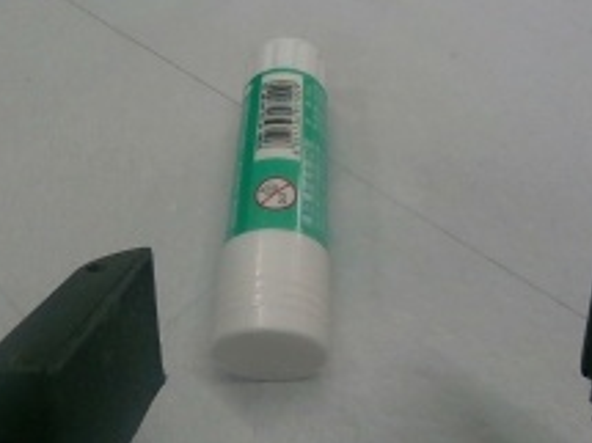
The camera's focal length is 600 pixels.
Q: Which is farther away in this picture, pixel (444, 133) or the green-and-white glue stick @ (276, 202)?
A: Pixel (444, 133).
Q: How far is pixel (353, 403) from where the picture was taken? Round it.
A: ~13 cm.
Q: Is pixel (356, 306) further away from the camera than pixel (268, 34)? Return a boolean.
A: False
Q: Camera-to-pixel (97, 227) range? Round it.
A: ~18 cm.
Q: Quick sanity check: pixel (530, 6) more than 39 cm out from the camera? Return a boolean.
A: False
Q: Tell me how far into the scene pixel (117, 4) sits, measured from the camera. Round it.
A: ~25 cm.
